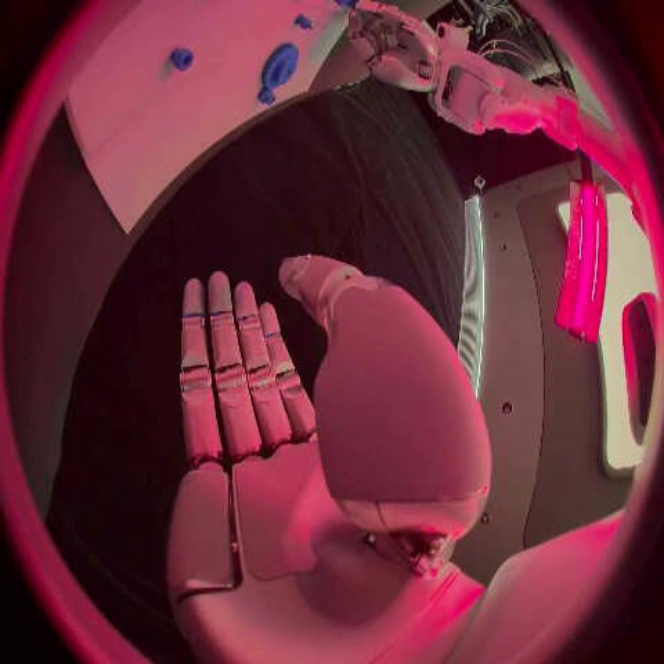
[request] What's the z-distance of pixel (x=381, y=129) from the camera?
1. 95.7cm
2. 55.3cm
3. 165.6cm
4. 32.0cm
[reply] 1. 95.7cm
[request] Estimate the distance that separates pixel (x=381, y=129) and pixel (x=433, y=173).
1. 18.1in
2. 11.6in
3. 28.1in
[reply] 3. 28.1in
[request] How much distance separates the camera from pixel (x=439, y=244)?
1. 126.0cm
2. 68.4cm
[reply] 1. 126.0cm
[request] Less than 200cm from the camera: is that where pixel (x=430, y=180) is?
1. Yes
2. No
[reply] 1. Yes
